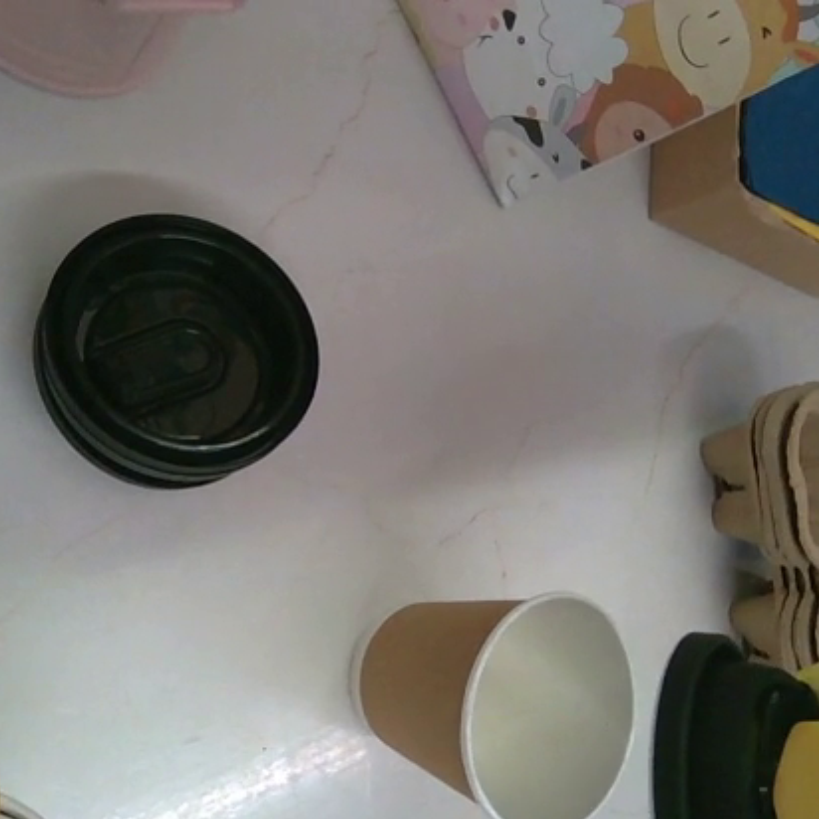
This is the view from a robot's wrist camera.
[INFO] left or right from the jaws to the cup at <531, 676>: right
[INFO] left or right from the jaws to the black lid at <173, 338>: left
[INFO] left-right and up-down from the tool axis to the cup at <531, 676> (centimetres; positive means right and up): (6.5, -14.6)
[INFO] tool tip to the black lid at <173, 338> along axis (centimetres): 18.4
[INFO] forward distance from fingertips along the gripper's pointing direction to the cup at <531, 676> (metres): 0.191
